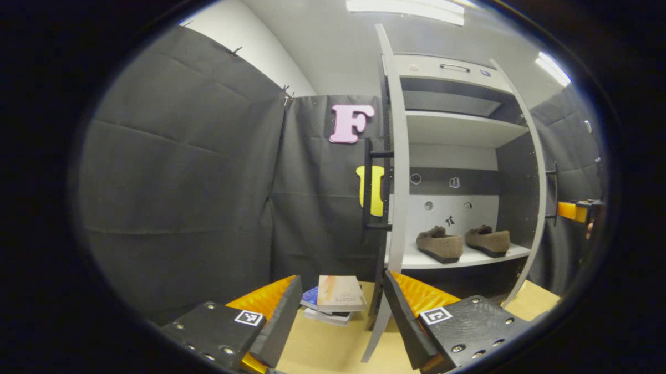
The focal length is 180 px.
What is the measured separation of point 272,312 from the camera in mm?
84

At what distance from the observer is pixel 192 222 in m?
0.553

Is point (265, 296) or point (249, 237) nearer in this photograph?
point (265, 296)

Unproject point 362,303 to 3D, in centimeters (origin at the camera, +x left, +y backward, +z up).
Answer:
(-11.5, -56.0, -53.0)

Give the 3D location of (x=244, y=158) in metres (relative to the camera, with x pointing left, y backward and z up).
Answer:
(0.469, -0.850, 0.170)

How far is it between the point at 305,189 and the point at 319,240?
0.347 metres

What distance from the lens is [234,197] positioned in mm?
787

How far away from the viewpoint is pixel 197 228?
57.4cm

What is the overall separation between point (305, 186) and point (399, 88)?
2.861ft

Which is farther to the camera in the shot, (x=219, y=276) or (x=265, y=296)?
(x=219, y=276)

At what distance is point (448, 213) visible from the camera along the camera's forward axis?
1.930ft

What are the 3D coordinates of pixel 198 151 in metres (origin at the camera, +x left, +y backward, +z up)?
(0.570, -0.576, 0.169)

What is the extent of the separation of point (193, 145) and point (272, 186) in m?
0.583

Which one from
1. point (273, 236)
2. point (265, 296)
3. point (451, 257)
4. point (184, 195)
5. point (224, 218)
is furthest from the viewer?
point (273, 236)

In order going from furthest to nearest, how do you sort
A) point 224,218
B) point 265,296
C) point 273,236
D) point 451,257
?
1. point 273,236
2. point 224,218
3. point 451,257
4. point 265,296

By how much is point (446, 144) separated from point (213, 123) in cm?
102.5

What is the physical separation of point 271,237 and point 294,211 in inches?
10.13

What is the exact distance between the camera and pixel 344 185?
980mm

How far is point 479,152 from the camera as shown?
557 millimetres

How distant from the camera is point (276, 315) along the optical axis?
80 mm

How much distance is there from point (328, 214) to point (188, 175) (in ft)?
2.455

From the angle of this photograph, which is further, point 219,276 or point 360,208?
point 360,208

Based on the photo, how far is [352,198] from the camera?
967mm
